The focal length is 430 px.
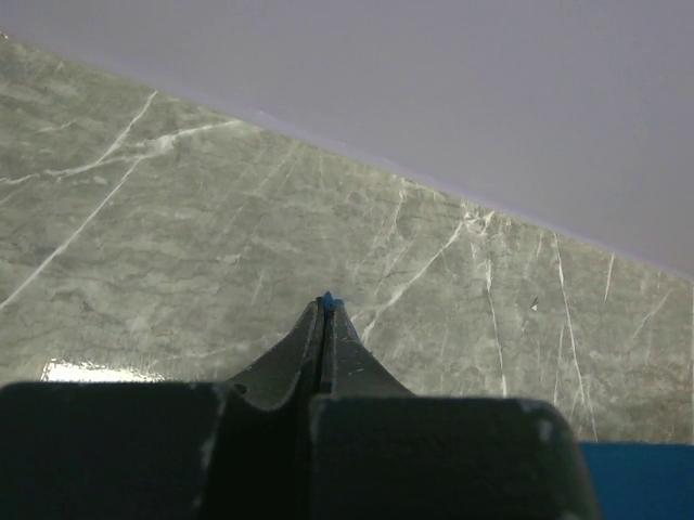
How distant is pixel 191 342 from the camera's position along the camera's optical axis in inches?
11.48

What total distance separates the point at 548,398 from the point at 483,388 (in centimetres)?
7.7

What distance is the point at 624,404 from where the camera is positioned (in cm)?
43.3

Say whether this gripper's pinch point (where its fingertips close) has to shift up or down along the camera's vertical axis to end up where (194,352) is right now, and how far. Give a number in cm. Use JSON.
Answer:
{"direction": "down", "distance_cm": 4.4}

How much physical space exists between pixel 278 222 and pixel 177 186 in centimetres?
8.0

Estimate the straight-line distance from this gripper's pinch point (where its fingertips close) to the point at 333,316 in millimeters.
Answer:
21

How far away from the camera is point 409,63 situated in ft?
0.976

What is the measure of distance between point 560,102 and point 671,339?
14.03 inches

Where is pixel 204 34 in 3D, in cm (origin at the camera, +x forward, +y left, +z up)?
(29.6, 9.9, 16.1)

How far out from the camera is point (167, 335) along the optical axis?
0.287 metres

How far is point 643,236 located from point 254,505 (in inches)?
21.62

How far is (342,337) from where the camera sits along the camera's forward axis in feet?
0.353

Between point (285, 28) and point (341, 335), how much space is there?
0.825 ft

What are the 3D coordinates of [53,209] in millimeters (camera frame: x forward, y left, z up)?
(282, 196, 36)

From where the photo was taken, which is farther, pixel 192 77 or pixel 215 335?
pixel 192 77

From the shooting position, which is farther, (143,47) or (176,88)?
(176,88)

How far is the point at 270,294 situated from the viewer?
0.323 meters

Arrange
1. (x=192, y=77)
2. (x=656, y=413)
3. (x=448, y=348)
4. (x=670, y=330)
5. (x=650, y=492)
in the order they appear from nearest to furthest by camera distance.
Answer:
(x=192, y=77)
(x=448, y=348)
(x=650, y=492)
(x=656, y=413)
(x=670, y=330)

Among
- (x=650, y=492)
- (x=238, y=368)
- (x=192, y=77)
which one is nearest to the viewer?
(x=238, y=368)

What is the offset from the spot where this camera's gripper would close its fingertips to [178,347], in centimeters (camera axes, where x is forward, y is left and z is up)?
(13.8, 10.8, -4.0)

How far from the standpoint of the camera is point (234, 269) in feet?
1.043

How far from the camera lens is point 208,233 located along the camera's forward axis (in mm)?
318

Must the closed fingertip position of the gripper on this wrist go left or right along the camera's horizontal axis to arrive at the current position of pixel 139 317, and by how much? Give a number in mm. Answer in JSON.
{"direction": "left", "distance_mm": 132}

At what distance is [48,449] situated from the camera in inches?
1.20

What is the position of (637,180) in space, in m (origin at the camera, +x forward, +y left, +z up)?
(0.383, -0.266, 0.075)

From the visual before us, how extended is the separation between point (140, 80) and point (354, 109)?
0.170 metres

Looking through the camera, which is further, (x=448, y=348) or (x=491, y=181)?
(x=491, y=181)
